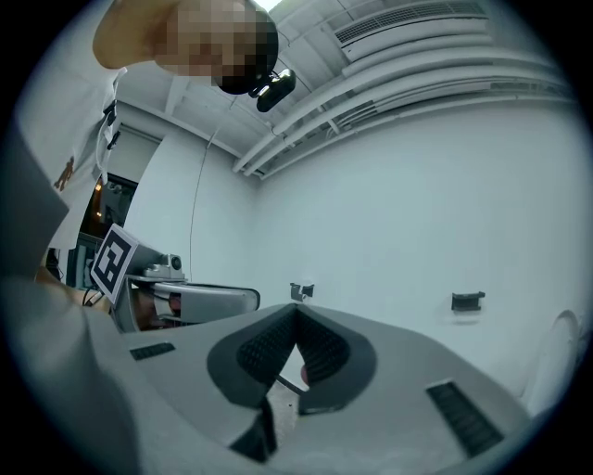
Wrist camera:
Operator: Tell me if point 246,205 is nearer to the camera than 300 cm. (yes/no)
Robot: yes
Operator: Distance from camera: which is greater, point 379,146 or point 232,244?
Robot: point 232,244
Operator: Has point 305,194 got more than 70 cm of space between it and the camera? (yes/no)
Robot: yes
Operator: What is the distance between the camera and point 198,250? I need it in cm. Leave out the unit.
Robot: 146
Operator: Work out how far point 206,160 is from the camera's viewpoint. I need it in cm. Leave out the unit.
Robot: 162
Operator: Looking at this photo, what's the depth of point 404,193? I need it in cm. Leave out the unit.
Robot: 81
